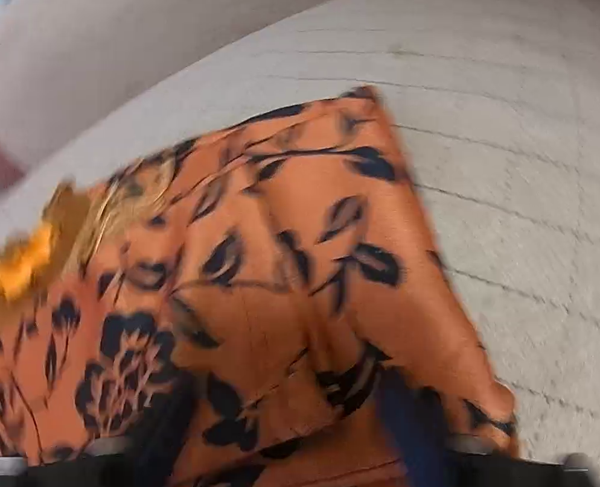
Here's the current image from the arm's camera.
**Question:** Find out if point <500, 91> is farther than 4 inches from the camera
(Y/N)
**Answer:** Y

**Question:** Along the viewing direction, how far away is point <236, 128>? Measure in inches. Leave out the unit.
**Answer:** 8.0

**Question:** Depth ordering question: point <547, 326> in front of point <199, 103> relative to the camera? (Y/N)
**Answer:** Y

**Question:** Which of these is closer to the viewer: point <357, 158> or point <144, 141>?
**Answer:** point <357, 158>

